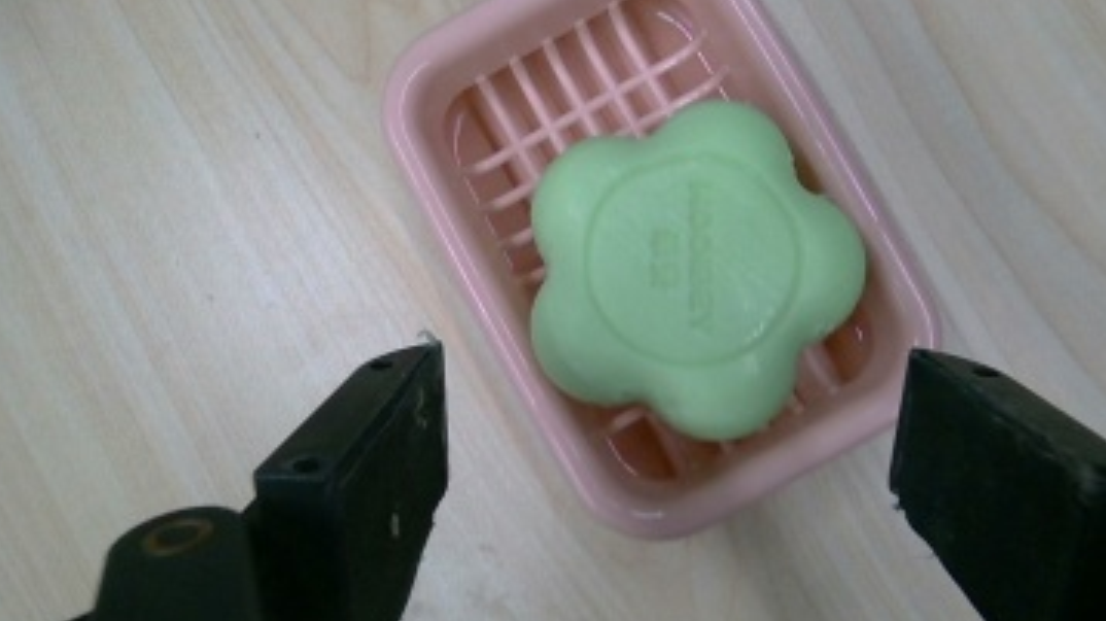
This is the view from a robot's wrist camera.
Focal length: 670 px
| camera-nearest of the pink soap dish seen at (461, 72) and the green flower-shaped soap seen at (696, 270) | The green flower-shaped soap. |
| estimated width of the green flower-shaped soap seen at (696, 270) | 0.060m. |
